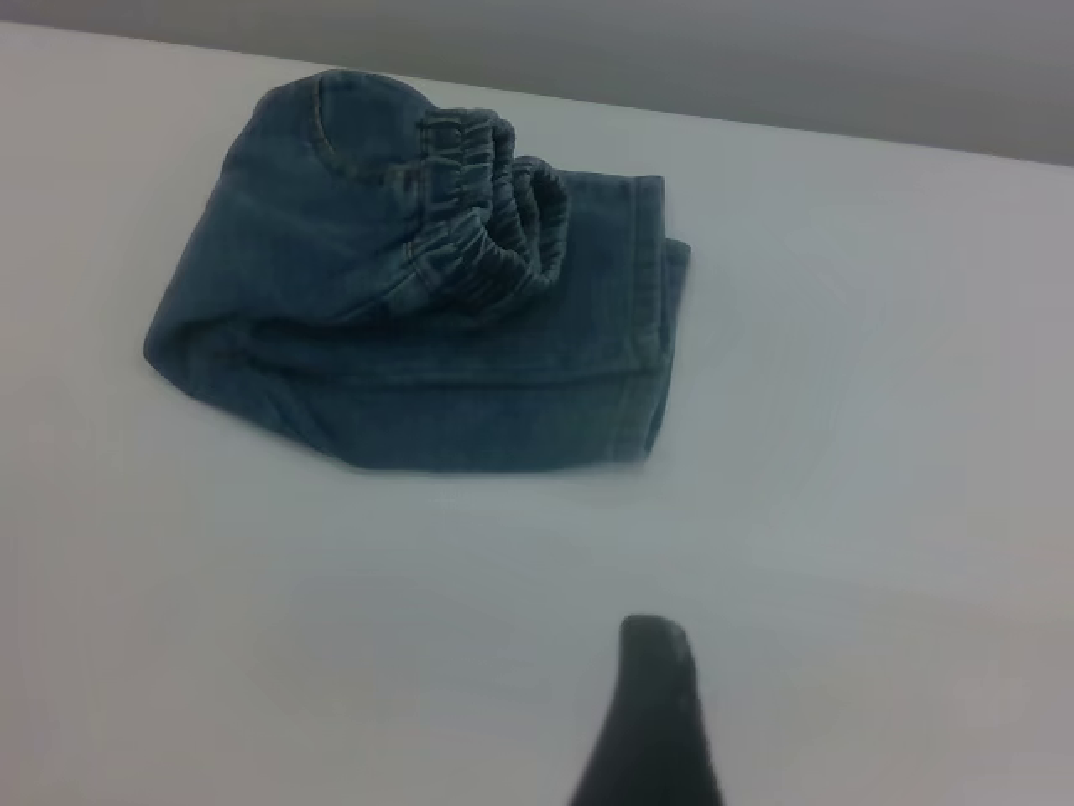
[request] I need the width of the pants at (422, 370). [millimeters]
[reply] ~296 millimeters
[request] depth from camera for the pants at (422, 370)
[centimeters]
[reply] ~58 centimeters
